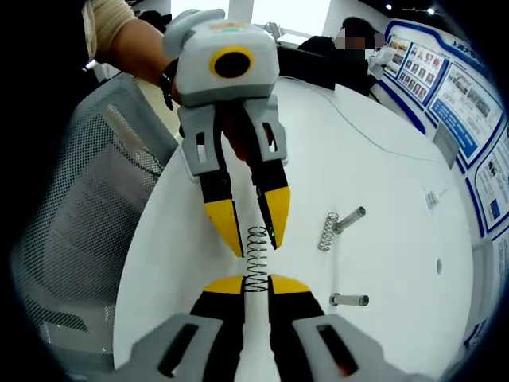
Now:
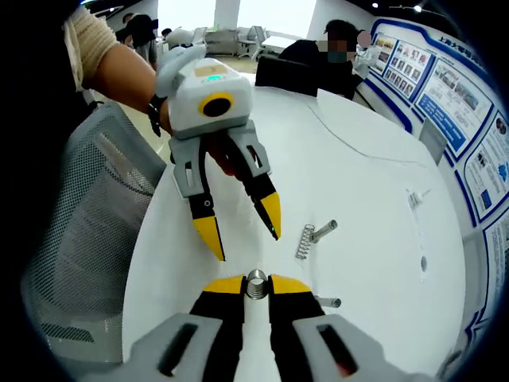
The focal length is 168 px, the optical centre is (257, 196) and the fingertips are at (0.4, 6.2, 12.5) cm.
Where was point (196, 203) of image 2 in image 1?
[209, 183]
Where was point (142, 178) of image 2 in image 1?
[151, 158]
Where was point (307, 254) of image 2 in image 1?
[330, 245]
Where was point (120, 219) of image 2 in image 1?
[123, 197]
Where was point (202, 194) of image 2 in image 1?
[217, 171]
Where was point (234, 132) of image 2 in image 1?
[251, 105]
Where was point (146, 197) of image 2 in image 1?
[154, 178]
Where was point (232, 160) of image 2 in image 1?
[245, 142]
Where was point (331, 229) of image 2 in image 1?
[357, 218]
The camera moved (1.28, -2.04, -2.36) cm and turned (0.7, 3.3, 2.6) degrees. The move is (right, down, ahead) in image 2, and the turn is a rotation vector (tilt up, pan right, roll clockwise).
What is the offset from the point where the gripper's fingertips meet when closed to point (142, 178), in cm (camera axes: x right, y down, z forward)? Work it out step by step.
In image 1: (151, 158)
Lens distortion: too large to triangulate
Estimated depth ≈ 25.4 cm
Right of the camera ≈ -21.0 cm
Down from the camera ≈ -3.2 cm
From the fingertips = (right, down, depth) - fingertips = (-21.0, -3.2, 25.4) - (0.4, 6.2, 12.5) = (-21.4, -9.4, 12.9) cm
If I closed now, would that point be between the fingertips? no
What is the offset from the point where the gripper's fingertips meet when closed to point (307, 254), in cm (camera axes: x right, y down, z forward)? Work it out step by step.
In image 1: (330, 245)
Lens distortion: too large to triangulate
Estimated depth ≈ 22.1 cm
Right of the camera ≈ 7.1 cm
Down from the camera ≈ 8.2 cm
From the fingertips = (right, down, depth) - fingertips = (7.1, 8.2, 22.1) - (0.4, 6.2, 12.5) = (6.7, 2.0, 9.6) cm
If I closed now, would that point be between the fingertips? no
